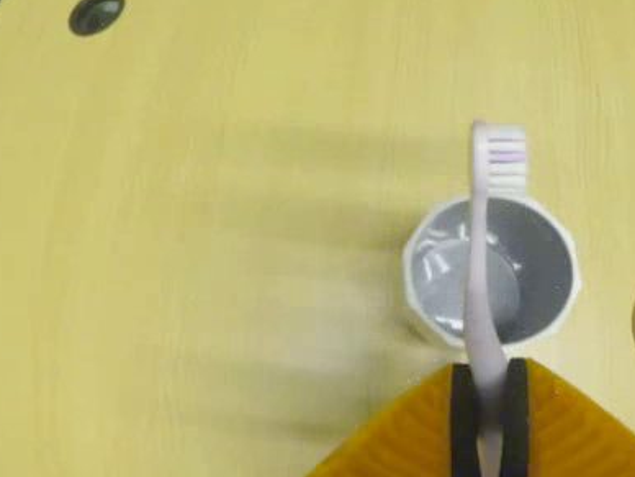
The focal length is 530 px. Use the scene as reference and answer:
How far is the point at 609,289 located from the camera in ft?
1.08

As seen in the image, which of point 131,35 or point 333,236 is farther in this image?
point 131,35

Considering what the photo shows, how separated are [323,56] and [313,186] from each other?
0.14m

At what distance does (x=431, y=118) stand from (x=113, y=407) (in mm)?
347

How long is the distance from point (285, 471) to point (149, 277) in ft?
0.57

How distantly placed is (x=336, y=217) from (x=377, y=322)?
0.09 metres

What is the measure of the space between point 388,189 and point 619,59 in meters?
0.26

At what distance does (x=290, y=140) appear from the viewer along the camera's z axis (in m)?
0.40

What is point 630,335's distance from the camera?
31.8 centimetres

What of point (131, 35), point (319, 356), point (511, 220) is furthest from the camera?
point (131, 35)

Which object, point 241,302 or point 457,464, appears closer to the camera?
point 457,464

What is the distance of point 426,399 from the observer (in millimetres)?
132

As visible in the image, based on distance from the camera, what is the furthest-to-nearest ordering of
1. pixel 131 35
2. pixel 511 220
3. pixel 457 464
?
pixel 131 35 → pixel 511 220 → pixel 457 464

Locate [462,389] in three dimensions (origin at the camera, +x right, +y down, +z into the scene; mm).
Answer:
(36, 48, 135)

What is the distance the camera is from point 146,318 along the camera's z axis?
14.18 inches

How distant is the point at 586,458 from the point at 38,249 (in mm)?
418

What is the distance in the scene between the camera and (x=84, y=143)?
0.42 m

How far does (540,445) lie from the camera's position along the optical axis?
10.4 cm

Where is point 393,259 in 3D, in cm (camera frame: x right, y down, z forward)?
(5.1, 1.7, 35.4)

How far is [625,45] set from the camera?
1.290ft

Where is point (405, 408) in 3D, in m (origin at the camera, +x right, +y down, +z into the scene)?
(0.019, 0.050, 0.128)

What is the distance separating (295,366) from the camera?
33.9cm

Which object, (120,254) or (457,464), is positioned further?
(120,254)
